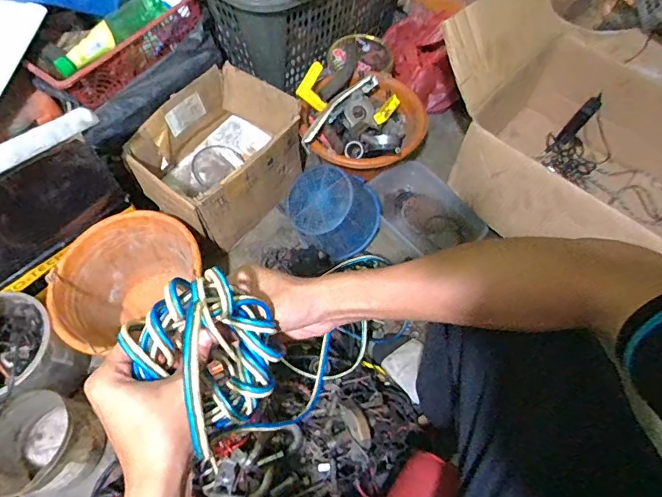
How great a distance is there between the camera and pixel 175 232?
82.0 centimetres

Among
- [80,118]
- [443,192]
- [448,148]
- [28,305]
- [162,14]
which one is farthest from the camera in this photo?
[448,148]

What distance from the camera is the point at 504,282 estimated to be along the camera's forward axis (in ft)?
1.179

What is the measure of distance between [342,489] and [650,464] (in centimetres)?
44.8

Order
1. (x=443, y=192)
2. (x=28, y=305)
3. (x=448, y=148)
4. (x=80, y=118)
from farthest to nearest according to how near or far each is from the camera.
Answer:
1. (x=448, y=148)
2. (x=443, y=192)
3. (x=28, y=305)
4. (x=80, y=118)

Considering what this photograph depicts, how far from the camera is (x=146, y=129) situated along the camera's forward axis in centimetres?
85.0

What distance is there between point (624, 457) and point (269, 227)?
79.0 centimetres

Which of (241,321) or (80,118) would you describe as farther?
(80,118)

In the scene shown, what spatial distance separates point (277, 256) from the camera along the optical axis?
94.5 centimetres

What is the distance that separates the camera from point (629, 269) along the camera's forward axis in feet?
1.091

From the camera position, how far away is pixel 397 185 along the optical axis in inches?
40.07

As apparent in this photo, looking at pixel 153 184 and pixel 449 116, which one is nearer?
pixel 153 184

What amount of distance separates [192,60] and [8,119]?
34.2 cm

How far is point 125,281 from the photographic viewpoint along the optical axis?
0.895 meters

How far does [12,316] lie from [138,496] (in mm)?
595

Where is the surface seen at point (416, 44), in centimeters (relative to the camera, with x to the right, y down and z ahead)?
(20.6, -49.3, 108.9)

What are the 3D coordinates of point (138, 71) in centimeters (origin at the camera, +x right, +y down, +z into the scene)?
(-37.3, -34.3, 87.0)

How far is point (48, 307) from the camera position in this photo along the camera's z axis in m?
0.723

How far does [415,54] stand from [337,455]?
88.9 centimetres

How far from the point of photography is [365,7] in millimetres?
1050

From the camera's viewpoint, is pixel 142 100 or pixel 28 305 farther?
pixel 142 100

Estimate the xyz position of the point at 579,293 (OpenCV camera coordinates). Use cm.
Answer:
(18.4, 3.4, 33.2)

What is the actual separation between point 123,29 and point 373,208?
0.567 meters
